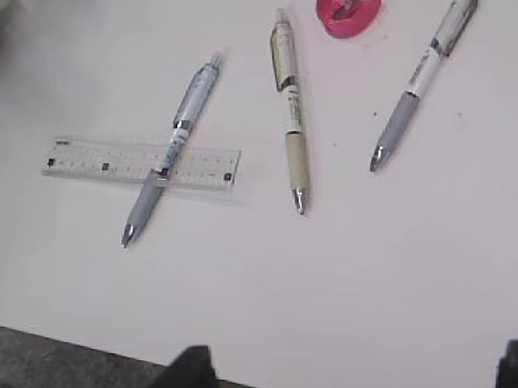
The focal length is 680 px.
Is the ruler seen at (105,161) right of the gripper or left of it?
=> Left
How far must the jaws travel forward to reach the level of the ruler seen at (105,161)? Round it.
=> 14 in
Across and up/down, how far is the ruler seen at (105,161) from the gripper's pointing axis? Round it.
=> Left: 7 in; down: 4 in
